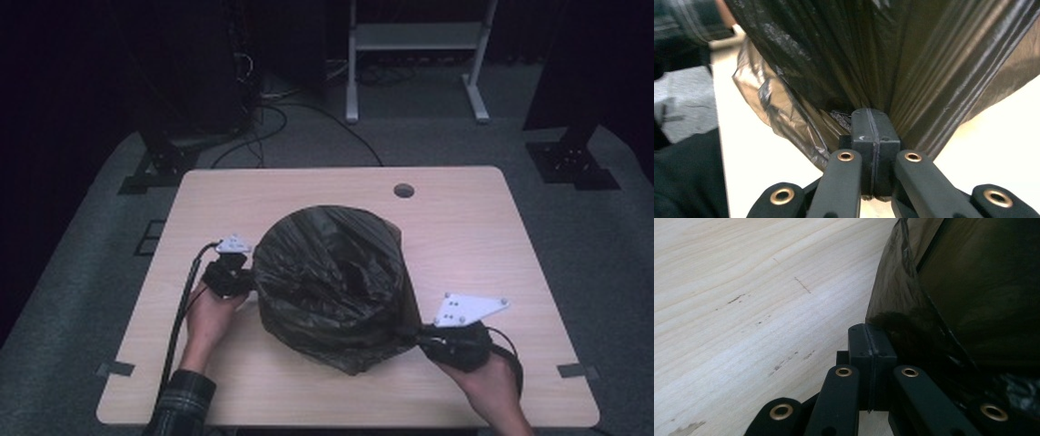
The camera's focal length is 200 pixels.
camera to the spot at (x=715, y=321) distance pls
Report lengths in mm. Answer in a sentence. The distance from the camera to the spot at (x=715, y=321) is 126 mm.
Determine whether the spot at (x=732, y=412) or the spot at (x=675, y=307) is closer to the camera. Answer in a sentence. The spot at (x=732, y=412) and the spot at (x=675, y=307) differ in depth, and the closer of them is the spot at (x=732, y=412).
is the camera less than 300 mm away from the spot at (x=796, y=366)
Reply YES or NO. YES
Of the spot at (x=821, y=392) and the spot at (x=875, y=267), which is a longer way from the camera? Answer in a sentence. Of the spot at (x=821, y=392) and the spot at (x=875, y=267), the more remote from the camera is the spot at (x=875, y=267).
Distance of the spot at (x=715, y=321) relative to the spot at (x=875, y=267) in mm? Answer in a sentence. The spot at (x=875, y=267) and the spot at (x=715, y=321) are 126 mm apart.
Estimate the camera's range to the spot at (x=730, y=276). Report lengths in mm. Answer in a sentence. The spot at (x=730, y=276) has a depth from the camera of 144 mm.
